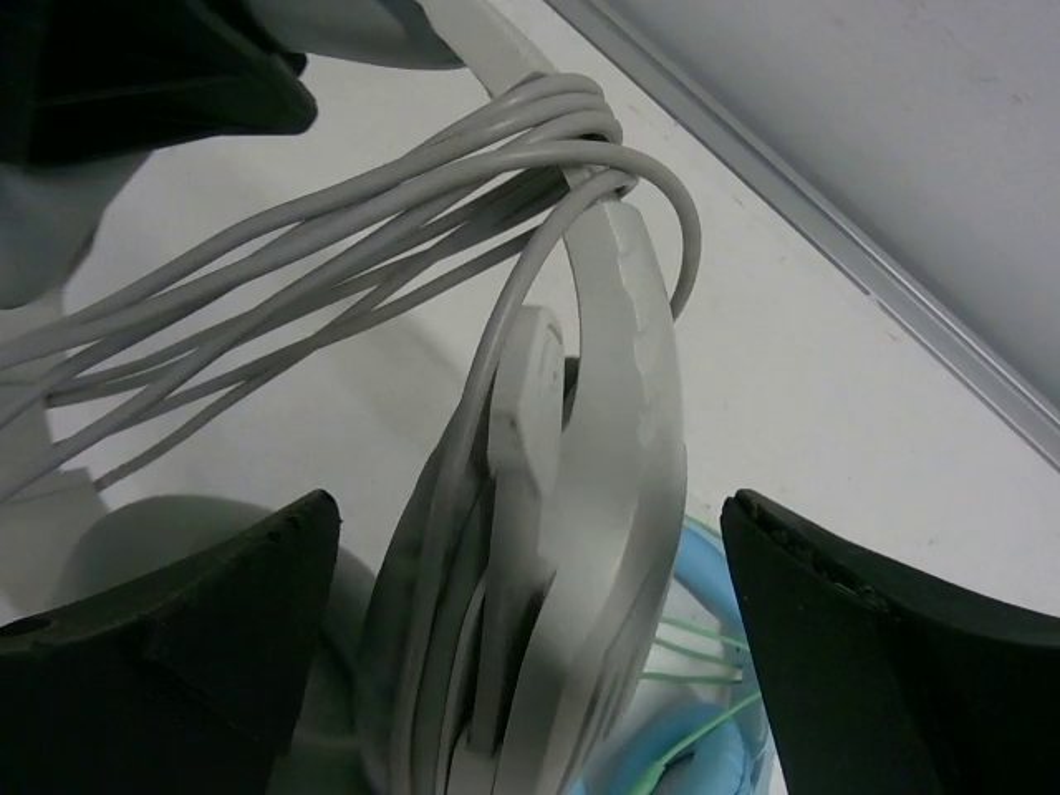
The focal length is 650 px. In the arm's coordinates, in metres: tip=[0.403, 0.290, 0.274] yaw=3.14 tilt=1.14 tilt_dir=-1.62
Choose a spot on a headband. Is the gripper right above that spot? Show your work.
Headband: at (636, 416)
Going straight down, the gripper lands at: (529, 504)
Offset right in the image ≈ 0.017 m
Offset up in the image ≈ 0.011 m
Image right, in the arm's axes = (cos(yaw), sin(yaw)) = (cos(3.14), sin(3.14)) = (-1.000, 0.002)
Image up, in the arm's axes = (-sin(yaw), cos(yaw)) = (-0.002, -1.000)
Move = offset right × image right + offset up × image up = 0.017 × (-1.000, 0.002) + 0.011 × (-0.002, -1.000) = (-0.017, -0.011) m
New position = tip + move = (0.403, 0.290) + (-0.017, -0.011) = (0.386, 0.279) m
Distance to move = √((-0.017)² + (-0.011)²) = 0.02025 m
Lined up (within 0.02 m)? 0.02025 ≥ 0.02, so no
